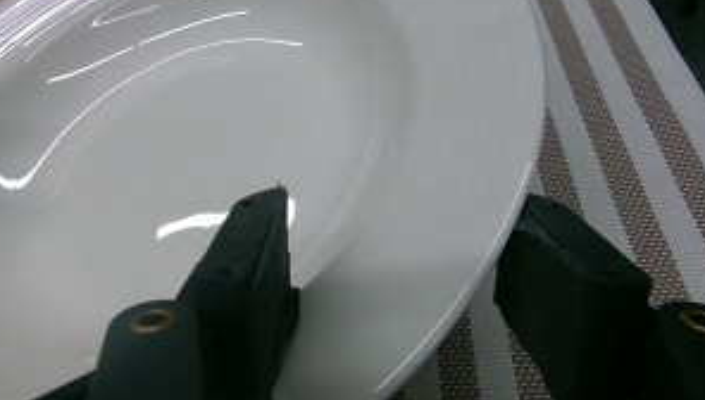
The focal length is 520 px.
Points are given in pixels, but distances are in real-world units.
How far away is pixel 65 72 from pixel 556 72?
0.201 meters

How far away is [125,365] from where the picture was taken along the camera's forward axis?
0.198 ft

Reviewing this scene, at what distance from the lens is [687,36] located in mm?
1147

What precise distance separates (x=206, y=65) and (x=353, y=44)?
57 millimetres

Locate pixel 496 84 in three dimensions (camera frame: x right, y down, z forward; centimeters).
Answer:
(2.7, -2.2, 9.7)

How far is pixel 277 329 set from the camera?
0.082m

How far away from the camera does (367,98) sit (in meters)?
0.149

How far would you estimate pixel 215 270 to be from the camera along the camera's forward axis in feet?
0.238

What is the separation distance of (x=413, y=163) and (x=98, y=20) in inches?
5.94

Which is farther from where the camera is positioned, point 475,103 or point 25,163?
point 25,163

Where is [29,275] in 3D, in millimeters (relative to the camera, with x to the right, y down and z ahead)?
(-98, 23, 156)

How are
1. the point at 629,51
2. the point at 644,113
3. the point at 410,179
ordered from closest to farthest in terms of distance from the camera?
the point at 410,179 < the point at 644,113 < the point at 629,51

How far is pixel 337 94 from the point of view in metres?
0.161

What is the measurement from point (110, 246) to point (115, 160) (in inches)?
1.27

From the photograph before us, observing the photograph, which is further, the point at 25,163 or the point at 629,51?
the point at 629,51

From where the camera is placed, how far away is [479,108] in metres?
0.096

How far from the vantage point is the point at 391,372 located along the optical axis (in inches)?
2.98

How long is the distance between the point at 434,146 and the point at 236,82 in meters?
0.101

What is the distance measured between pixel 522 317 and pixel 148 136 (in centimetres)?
13.9

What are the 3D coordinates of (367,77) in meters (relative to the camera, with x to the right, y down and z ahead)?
(0.005, -0.036, 0.152)

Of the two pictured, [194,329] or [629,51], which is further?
[629,51]

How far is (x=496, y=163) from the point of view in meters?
0.089

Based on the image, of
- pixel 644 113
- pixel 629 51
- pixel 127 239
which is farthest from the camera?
pixel 629 51
